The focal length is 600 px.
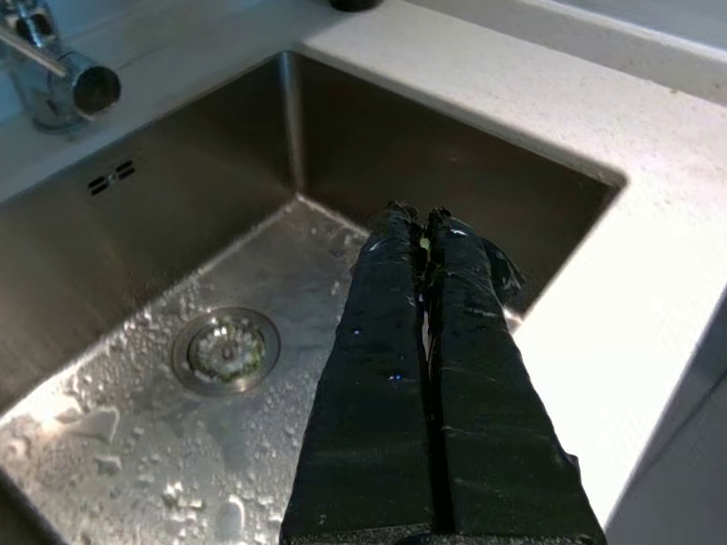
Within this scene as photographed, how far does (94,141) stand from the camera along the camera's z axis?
54.1cm

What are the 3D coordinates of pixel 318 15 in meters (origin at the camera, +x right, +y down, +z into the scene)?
(-0.052, -0.305, 0.712)

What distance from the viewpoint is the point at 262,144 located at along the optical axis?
0.702m

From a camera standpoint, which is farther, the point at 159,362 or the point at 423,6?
the point at 423,6

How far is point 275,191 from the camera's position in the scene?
0.758 meters

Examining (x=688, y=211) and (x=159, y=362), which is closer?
(x=688, y=211)

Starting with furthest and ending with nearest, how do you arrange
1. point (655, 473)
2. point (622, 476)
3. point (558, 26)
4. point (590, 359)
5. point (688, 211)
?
1. point (655, 473)
2. point (558, 26)
3. point (688, 211)
4. point (590, 359)
5. point (622, 476)

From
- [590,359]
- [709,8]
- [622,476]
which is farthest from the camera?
[709,8]

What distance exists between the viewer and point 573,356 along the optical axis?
37.7 centimetres

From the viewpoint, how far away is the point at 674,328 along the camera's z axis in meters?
0.391

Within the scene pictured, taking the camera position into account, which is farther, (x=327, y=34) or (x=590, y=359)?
(x=327, y=34)

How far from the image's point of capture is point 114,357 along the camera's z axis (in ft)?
2.052

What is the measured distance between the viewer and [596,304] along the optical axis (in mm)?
406

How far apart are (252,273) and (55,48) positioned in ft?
1.023

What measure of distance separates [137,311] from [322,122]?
30.2 centimetres

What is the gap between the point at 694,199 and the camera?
1.586 feet

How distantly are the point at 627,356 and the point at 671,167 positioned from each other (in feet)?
0.723

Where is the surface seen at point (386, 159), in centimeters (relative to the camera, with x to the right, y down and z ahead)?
(2.7, -12.6, 67.2)

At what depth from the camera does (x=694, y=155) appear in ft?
1.725

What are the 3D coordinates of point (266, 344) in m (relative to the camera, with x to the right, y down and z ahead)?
(-0.103, 0.078, 0.642)

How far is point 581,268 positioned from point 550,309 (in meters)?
0.050

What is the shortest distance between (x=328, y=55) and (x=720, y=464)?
0.616 metres

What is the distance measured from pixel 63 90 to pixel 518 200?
1.365ft
